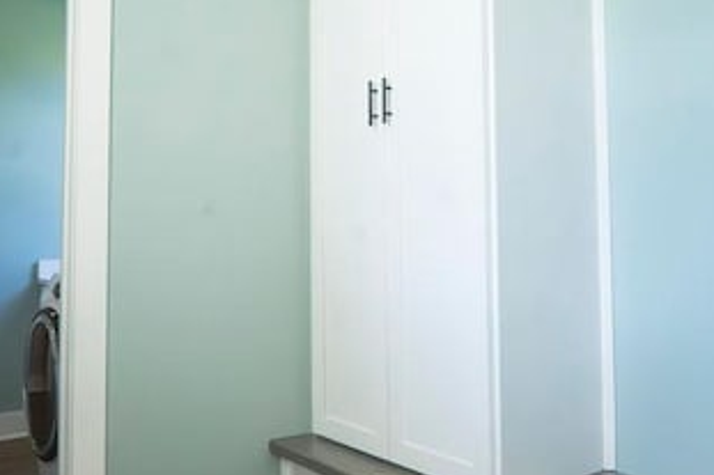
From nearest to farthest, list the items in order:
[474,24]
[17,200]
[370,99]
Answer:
1. [474,24]
2. [370,99]
3. [17,200]

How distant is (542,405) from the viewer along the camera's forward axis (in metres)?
2.03

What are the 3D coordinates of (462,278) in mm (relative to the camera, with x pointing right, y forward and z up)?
(275, 2029, -103)

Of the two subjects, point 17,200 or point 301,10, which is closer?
point 301,10

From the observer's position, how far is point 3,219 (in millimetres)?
4868

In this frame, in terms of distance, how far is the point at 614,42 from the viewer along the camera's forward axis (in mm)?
2089

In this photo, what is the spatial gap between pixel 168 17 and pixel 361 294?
3.37ft

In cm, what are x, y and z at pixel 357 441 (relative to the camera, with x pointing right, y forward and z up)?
(1, 245, -61)

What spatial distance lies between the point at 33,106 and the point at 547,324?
3884mm

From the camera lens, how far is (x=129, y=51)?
2356 millimetres

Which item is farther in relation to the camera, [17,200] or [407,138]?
[17,200]

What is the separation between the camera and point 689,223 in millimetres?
1940

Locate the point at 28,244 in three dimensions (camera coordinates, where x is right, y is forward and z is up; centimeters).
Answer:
(-194, 497, -2)

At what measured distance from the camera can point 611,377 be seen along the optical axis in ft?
7.05

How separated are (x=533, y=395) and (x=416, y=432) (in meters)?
0.36

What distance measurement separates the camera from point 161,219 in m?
2.43

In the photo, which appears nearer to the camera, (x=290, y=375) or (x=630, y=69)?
(x=630, y=69)

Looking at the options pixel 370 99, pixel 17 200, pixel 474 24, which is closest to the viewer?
pixel 474 24

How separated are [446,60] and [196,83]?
33.5 inches

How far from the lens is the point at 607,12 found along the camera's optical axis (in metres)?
2.10

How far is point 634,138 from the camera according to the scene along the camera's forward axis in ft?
6.73

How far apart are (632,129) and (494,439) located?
884 mm

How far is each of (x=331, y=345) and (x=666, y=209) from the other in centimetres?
113
